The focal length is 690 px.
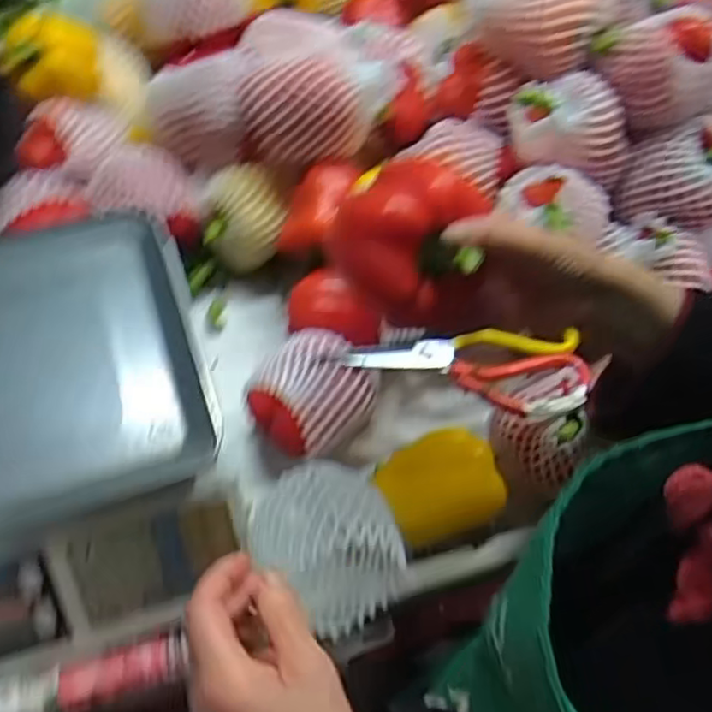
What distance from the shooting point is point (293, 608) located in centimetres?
35.0

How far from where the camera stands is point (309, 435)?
0.54 m

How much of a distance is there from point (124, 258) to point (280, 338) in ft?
0.56

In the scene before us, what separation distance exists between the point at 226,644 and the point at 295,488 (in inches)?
6.65

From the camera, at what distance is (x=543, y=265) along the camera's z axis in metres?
0.41

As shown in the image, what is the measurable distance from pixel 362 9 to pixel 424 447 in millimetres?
564

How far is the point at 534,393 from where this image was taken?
0.55m

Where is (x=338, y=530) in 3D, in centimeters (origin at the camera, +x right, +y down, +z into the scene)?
(-1.1, 11.4, 45.0)

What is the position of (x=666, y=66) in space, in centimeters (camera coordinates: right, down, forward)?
(24.3, -22.7, 53.9)

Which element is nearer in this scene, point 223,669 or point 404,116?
point 223,669

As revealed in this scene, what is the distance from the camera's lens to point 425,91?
25.08 inches

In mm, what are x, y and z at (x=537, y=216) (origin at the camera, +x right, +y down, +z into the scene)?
(145, -111, 548)

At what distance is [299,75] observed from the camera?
0.56 m

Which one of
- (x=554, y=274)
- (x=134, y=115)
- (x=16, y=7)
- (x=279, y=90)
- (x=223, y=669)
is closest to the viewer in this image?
(x=223, y=669)

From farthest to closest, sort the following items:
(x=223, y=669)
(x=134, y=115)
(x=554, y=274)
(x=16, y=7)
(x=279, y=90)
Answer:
(x=16, y=7) → (x=134, y=115) → (x=279, y=90) → (x=554, y=274) → (x=223, y=669)

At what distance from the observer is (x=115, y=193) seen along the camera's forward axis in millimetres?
601

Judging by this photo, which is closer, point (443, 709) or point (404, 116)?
point (443, 709)

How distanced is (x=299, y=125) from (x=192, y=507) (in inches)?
12.83

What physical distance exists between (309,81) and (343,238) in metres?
0.23

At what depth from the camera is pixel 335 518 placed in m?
0.45

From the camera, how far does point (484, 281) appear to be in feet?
1.36

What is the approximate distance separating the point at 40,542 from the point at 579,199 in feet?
1.54

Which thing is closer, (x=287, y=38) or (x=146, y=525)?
(x=146, y=525)
